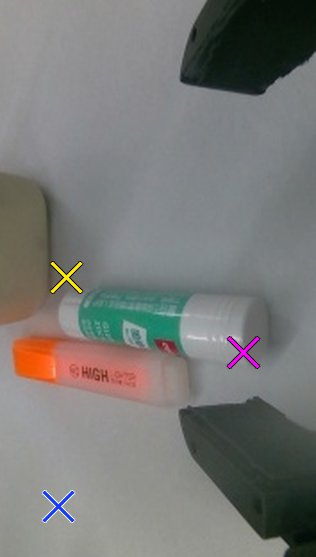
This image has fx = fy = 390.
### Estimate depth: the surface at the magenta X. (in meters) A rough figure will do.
0.13 m

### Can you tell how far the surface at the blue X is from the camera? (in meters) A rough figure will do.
0.25 m

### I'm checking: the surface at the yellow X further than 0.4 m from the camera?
no

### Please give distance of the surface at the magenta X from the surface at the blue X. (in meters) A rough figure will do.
0.19 m

